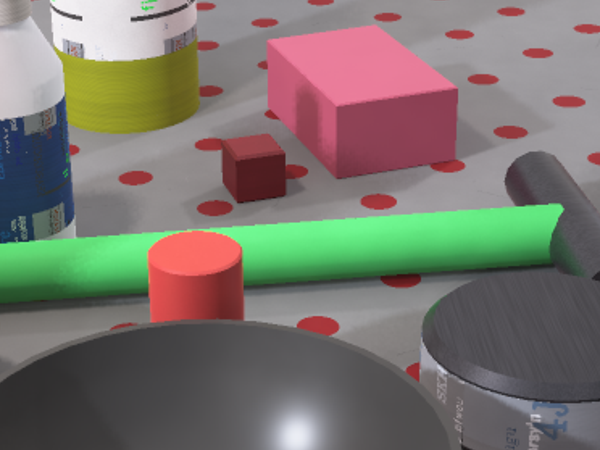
the can at pixel (549, 370) camera distance:
50.8 cm
distance camera to the point at (136, 58):
76.7 cm
estimated depth of the bottle at pixel (5, 120):
61.3 cm
nearer of the point at (189, 233) and the point at (400, 89):
the point at (189, 233)
the point at (287, 426)/the block at pixel (254, 168) farther from lens:
the block at pixel (254, 168)
